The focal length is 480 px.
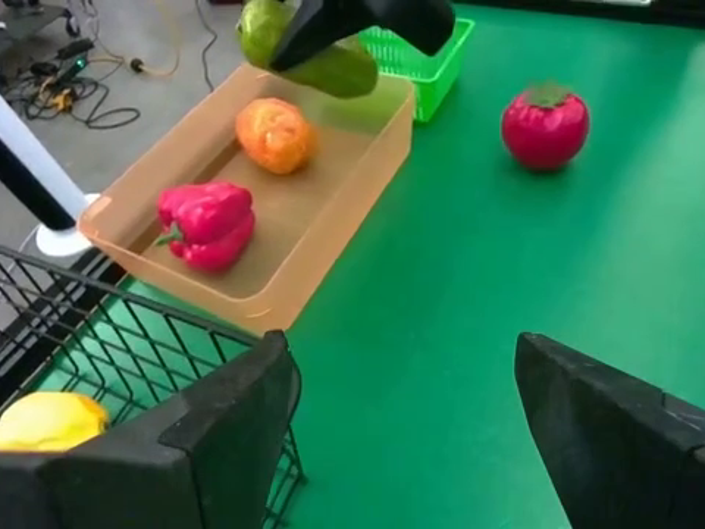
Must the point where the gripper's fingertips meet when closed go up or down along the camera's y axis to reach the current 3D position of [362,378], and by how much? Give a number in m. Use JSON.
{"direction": "down", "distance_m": 0.059}

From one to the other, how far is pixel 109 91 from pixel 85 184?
2.206 feet

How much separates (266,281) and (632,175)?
32.1 cm

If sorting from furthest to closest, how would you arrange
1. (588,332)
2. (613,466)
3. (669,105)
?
(669,105), (588,332), (613,466)

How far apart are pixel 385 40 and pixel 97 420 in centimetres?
46.1

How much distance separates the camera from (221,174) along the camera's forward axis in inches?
18.90

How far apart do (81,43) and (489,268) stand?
3.083m

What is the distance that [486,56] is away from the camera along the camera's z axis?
1.755 feet

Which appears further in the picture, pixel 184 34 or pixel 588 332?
pixel 184 34

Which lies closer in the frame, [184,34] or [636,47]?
[636,47]

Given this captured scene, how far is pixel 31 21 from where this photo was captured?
2.634 metres

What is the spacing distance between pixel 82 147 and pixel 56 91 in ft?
1.870

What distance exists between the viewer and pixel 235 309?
1.039 feet

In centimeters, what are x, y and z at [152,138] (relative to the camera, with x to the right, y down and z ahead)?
(-85.4, -53.5, 204.3)

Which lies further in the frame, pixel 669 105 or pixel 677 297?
pixel 669 105

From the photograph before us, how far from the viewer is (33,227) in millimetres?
1818

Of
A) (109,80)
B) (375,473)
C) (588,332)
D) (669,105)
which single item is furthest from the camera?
(109,80)

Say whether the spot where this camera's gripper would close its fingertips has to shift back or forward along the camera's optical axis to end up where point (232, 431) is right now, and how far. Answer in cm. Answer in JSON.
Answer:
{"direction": "back", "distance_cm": 3.9}

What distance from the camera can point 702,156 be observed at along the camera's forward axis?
1.305ft

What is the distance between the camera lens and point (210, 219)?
0.367 metres

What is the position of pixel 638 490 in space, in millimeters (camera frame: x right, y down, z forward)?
(40, 31, 64)

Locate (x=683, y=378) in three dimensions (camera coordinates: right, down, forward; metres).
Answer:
(0.209, 0.072, 0.293)

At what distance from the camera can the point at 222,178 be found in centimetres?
47.7

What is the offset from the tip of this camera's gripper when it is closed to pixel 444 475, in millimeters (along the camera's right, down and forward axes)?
(43, 106, 173)

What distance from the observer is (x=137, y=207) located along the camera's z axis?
418 millimetres

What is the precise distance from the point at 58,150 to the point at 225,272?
213.9cm

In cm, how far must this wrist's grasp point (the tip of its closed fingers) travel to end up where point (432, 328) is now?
23.9
